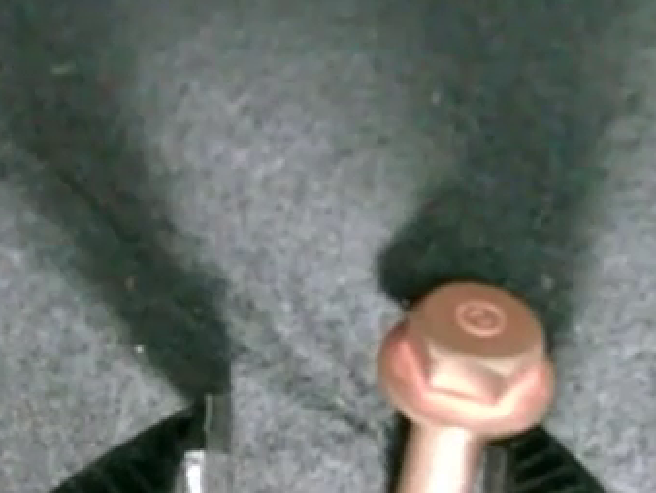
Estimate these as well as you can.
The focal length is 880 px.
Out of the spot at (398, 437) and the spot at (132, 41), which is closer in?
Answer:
the spot at (132, 41)
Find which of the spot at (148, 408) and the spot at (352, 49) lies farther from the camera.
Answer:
the spot at (148, 408)
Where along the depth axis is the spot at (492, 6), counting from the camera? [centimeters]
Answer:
approximately 8.5 centimetres
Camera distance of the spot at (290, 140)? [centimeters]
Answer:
approximately 9.1 centimetres
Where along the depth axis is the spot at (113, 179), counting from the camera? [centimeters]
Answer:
approximately 9.8 centimetres
